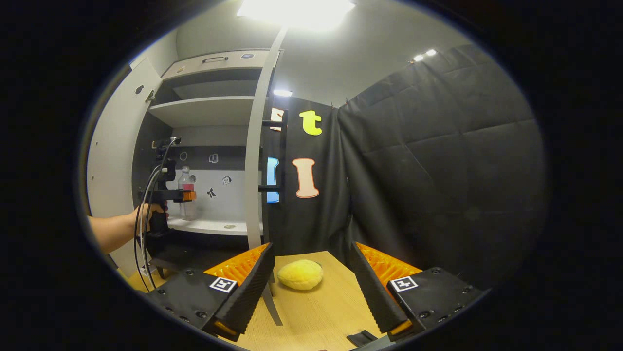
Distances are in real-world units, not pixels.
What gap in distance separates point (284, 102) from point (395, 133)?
0.87m

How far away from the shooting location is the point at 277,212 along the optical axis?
95.7 cm

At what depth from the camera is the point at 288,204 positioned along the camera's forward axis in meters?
1.00

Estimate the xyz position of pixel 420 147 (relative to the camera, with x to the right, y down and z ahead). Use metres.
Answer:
(0.560, -0.181, 0.646)

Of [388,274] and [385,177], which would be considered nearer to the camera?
[388,274]

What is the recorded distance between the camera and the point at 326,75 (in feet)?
5.94

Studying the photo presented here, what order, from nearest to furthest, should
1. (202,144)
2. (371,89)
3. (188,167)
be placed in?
(188,167)
(202,144)
(371,89)

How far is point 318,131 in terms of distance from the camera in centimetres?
118.7

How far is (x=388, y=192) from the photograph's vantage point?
84.0 cm

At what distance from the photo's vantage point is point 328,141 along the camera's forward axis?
120.5 cm

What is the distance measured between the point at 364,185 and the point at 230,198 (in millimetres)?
819

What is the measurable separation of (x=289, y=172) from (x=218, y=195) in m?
0.49

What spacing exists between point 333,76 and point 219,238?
2513 millimetres

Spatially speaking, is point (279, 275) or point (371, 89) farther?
point (371, 89)

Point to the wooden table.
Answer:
[316, 312]

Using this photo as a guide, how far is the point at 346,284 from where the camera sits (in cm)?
54.3

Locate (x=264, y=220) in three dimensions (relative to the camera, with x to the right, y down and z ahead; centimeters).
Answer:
(-12.5, 12.3, 38.6)

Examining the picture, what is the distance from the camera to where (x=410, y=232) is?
68.2 cm
